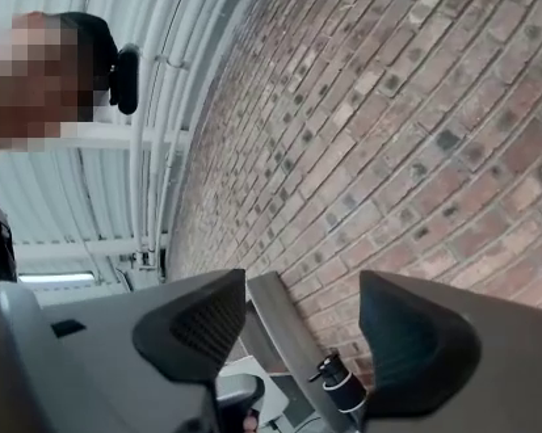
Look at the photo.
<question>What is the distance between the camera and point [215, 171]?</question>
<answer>That's 112.0 cm.</answer>
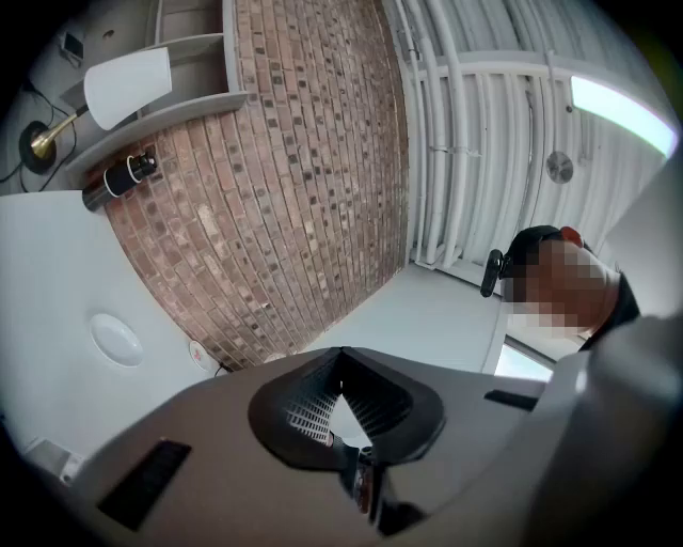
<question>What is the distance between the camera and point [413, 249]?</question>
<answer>That's 177.2 cm.</answer>
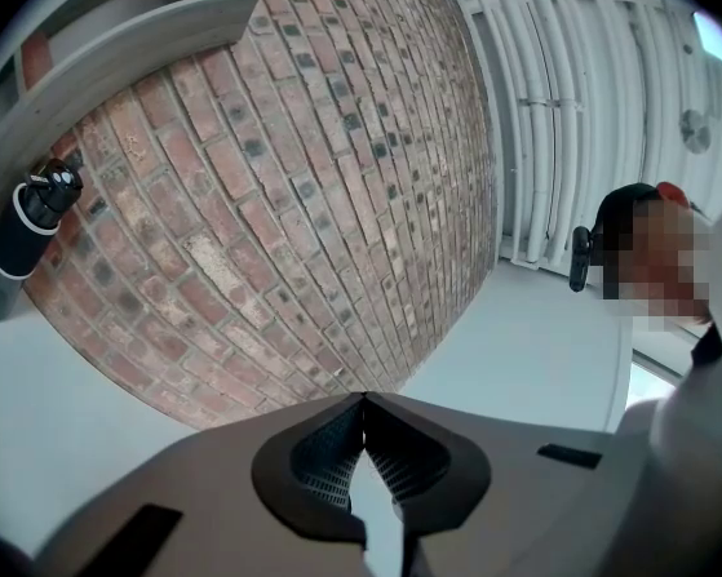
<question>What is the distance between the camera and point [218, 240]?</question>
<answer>That's 30.0 cm.</answer>
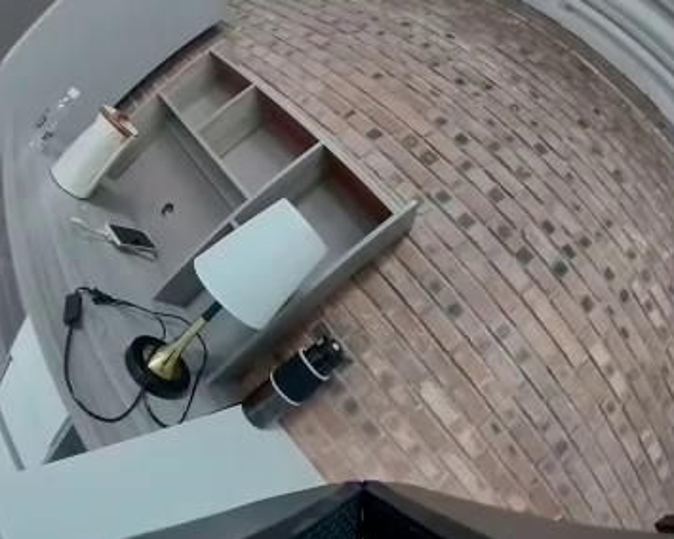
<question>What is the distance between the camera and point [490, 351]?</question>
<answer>That's 59.6 cm.</answer>
